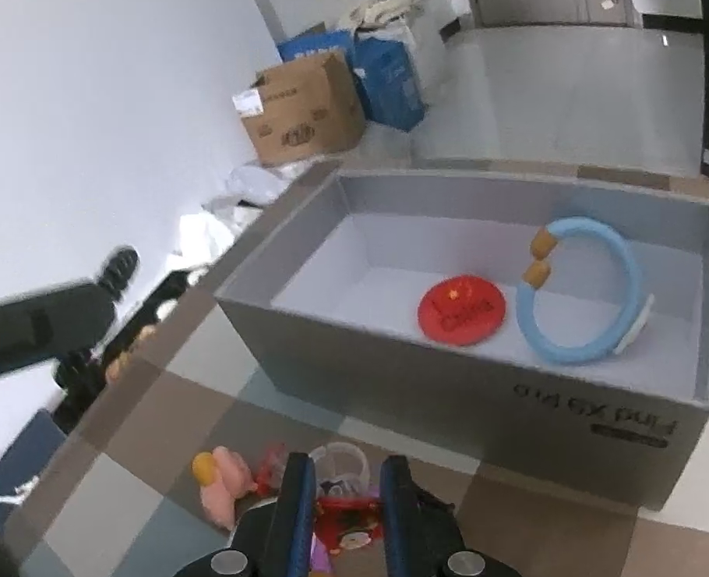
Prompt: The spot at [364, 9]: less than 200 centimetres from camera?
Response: Yep.

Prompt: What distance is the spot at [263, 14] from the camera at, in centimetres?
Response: 124.4 centimetres, roughly.

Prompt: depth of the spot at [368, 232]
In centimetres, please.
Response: Roughly 25.9 centimetres.

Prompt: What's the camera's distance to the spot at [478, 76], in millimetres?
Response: 1649 millimetres.

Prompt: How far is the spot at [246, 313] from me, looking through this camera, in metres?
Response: Approximately 0.185 metres.

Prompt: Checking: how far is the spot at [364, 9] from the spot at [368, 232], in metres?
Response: Looks like 1.328 metres.

